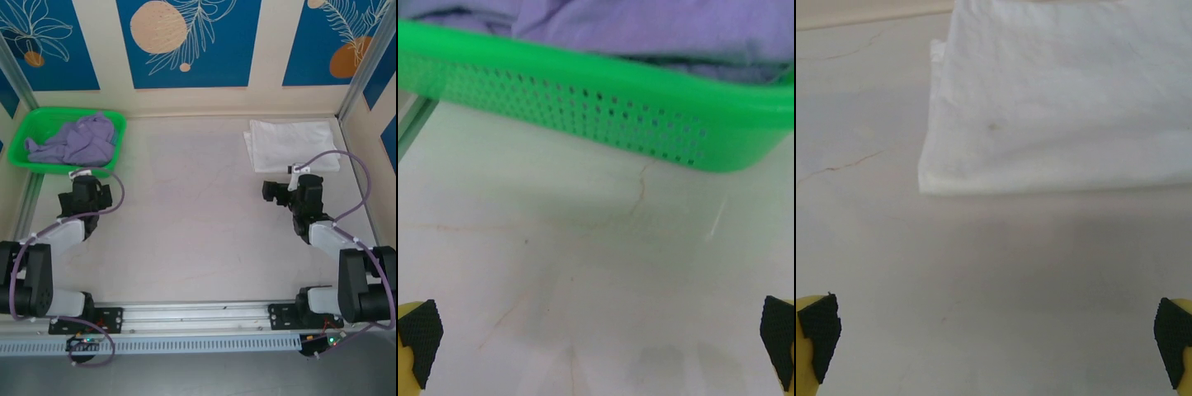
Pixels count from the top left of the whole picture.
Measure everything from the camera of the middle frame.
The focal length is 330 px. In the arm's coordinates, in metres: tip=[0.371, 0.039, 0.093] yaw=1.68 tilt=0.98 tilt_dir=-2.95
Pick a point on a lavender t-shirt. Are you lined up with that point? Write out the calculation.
Lavender t-shirt: at (659, 26)
Spot straight below the gripper: (618, 346)
Error right in the picture ≈ 0.031 m
Error up in the picture ≈ 0.132 m
Picture right, in the arm's axes = (cos(yaw), sin(yaw)) = (cos(1.68), sin(1.68)) = (-0.109, 0.994)
Picture up, in the arm's axes = (-sin(yaw), cos(yaw)) = (-0.994, -0.109)
Move = error right × picture right + error up × picture up = 0.031 × (-0.109, 0.994) + 0.132 × (-0.994, -0.109) = (-0.135, 0.016) m
New position = tip + move = (0.371, 0.039) + (-0.135, 0.016) = (0.236, 0.055) m
Distance to move = √((-0.135)² + 0.016²) = 0.136 m
Lined up (within 0.02 m)? 0.136 ≥ 0.02, so no
